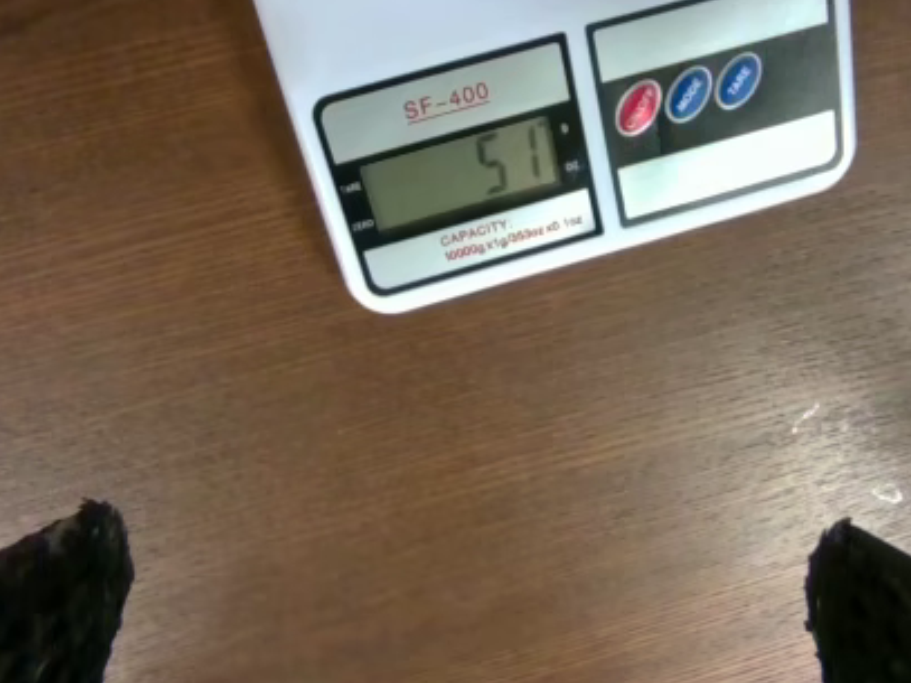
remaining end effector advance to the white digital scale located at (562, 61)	5.0 inches
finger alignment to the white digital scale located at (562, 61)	right: 0.8 inches, then up: 1.8 inches
